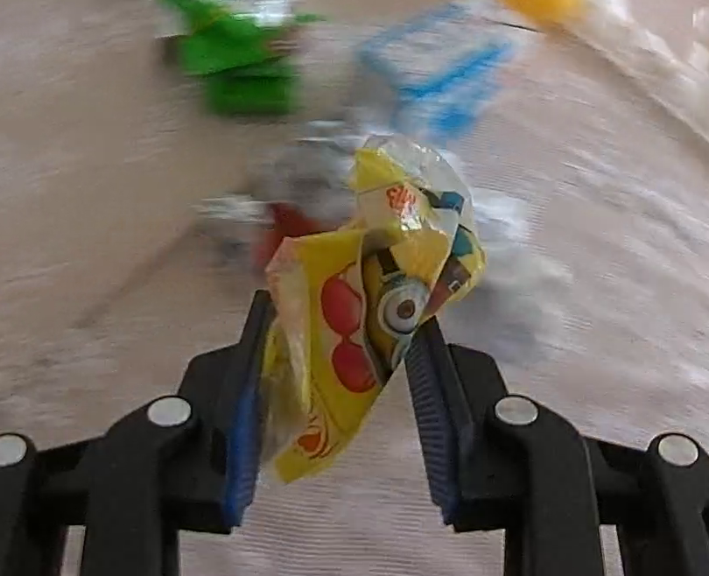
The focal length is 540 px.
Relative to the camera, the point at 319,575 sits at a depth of 20.8 centimeters.
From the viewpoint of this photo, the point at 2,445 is 6.7 centimeters away.
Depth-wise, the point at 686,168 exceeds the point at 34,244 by 8.7 centimeters.
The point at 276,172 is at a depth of 26.3 centimeters.
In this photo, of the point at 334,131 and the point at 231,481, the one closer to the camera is the point at 231,481.
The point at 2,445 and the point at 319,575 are 17.6 centimeters apart.
